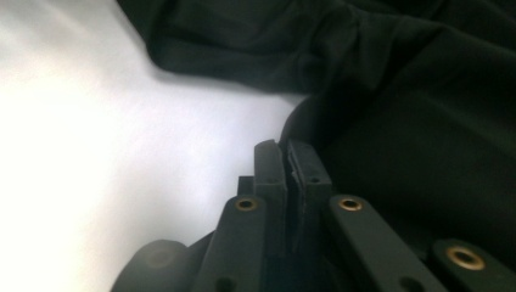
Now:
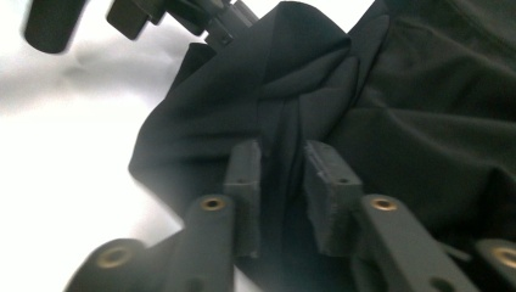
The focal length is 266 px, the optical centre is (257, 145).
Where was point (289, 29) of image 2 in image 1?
out of view
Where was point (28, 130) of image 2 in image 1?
out of view
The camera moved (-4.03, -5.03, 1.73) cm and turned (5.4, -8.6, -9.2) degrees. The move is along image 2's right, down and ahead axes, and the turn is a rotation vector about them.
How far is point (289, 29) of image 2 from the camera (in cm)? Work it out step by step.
Same point in image 1: out of view, so can't triangulate
Estimated depth ≈ 15.0 cm
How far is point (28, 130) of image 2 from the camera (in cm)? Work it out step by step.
Same point in image 1: out of view, so can't triangulate
Estimated depth ≈ 16.5 cm
